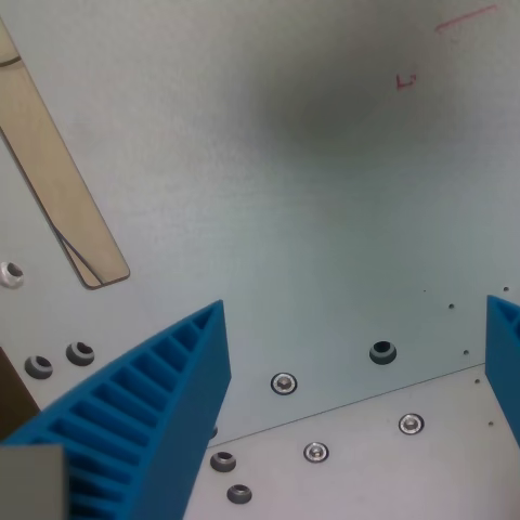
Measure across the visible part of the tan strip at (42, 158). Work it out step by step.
Physical size ≈ 3.0 cm
Endpoints: (21, 169), (65, 147)
Size in pixels = sqrt((65 - 21)^2 + (169 - 147)^2) = 49 px
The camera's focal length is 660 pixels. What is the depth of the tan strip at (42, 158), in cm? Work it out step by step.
Distance from the camera = focal length * physical size / size in pixels = 660 * 3.0 / 49 = 40.4 cm
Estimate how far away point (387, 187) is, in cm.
39.3
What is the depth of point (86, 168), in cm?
38.3
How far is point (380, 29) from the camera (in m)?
0.355
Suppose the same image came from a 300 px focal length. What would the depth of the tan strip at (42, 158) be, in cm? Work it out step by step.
Distance from the camera = focal length * physical size / size in pixels = 300 * 3.0 / 49 = 18.4 cm
